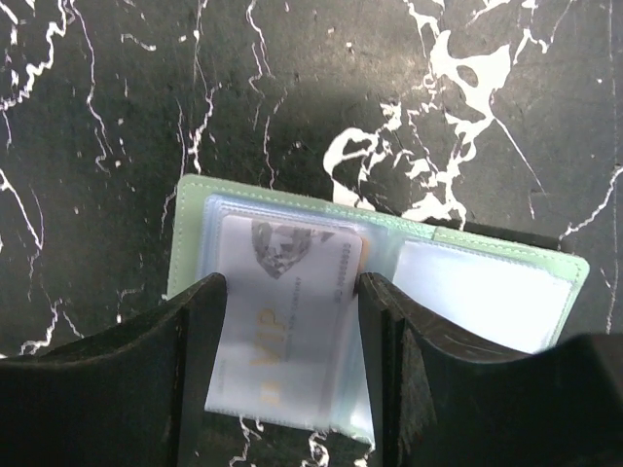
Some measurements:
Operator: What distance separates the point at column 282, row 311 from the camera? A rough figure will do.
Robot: ~6 inches.
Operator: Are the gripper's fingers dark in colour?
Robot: Yes, they're black.
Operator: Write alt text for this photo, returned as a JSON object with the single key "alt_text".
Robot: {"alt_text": "Two black gripper fingers over a pale green-edged holder with white cards inside, on a black surface with white marble-like veins."}
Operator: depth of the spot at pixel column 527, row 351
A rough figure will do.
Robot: ~6 inches.
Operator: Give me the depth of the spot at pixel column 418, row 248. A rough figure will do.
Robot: ~6 inches.
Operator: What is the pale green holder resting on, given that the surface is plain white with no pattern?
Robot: The surface isn't plain white; it is black with white marble-like veins.
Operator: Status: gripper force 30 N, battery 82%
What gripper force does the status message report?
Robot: 30 N
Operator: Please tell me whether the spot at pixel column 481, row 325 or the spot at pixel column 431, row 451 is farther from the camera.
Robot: The spot at pixel column 481, row 325.
